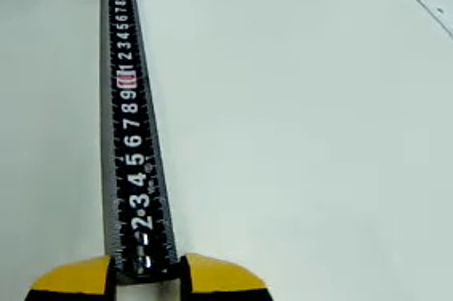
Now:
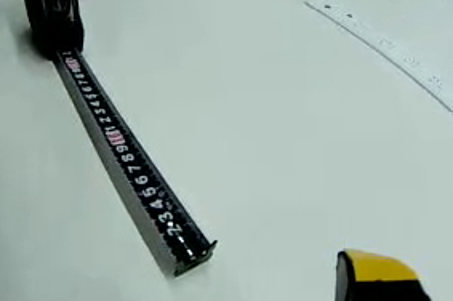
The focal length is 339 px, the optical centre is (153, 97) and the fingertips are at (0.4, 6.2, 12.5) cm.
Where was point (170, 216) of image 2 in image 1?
[145, 202]
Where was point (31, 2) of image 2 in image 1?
out of view
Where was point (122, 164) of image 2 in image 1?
[118, 114]
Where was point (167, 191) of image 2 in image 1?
[156, 166]
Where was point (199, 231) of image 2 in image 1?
[172, 238]
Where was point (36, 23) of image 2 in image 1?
out of view
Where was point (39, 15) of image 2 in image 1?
out of view
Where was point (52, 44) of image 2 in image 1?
out of view
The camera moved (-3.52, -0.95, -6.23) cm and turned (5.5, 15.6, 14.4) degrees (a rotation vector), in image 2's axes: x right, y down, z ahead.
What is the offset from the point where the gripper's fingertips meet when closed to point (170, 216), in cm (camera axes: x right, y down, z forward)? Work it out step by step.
Same point in image 1: (145, 202)
Lens distortion: small
Without the rotation = (145, 202) rotated by (-5.5, -15.6, -14.4) degrees = (82, 254)
Shift in x = 82 - 170 = -88 px
Pixels from centre = 82 - 153 = -71 px
Depth = (focal length × move right - pixels from centre × move ahead) / shift = (339 × (-3.52) - (-71) × (-6.23)) / (-88) = (-1193.28 - 442.33) / (-88) = -1635.61 / (-88) = 18.6 cm
Right of the camera ≈ 0.9 cm
Down from the camera ≈ 6.8 cm
Offset = (right, down, depth) - fingertips = (0.9, 6.8, 18.6) - (0.4, 6.2, 12.5) = (0.5, 0.6, 6.1) cm
If I closed now, would that point be between the fingertips? no
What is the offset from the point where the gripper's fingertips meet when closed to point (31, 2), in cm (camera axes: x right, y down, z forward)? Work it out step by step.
Same point in image 1: out of view, so can't triangulate
Estimated depth ≈ 30.1 cm
Right of the camera ≈ -11.8 cm
Down from the camera ≈ -9.1 cm
Offset = (right, down, depth) - fingertips = (-11.8, -9.1, 30.1) - (0.4, 6.2, 12.5) = (-12.2, -15.3, 17.6) cm
If I closed now, would that point be between the fingertips? no
